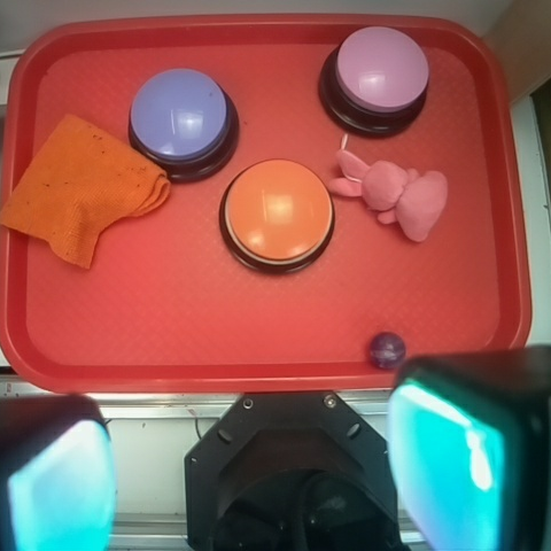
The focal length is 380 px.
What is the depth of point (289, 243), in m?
0.26
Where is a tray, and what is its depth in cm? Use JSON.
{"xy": [194, 332], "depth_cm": 29.1}
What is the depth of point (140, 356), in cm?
28.9
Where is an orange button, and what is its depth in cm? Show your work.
Pixel: (277, 211)
Endpoints: (219, 216), (334, 216)
Size in the image = 334 − 219 = 115 px
True size ≈ 8.2 cm
Distance = focal length × true size ÷ size in the image = 380 × 8.2 ÷ 115 = 27.1 cm
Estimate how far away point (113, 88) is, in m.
0.30
